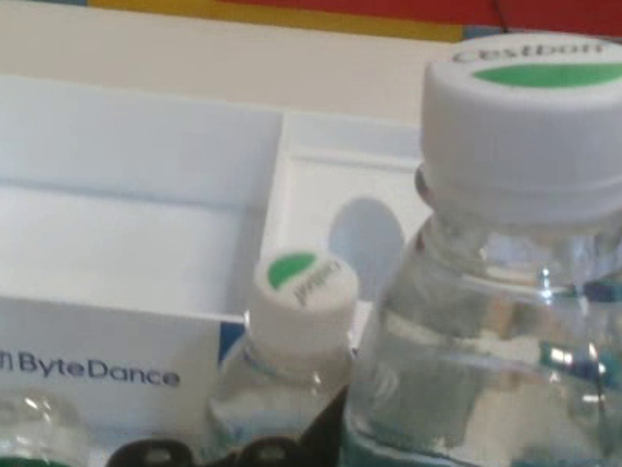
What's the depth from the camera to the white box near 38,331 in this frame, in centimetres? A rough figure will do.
about 42 cm
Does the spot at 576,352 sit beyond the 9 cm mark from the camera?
yep
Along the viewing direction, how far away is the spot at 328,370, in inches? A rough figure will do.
about 11 in
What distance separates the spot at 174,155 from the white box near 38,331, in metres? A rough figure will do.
about 0.20 m
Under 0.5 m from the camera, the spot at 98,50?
nope
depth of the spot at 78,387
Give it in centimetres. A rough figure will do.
about 44 cm
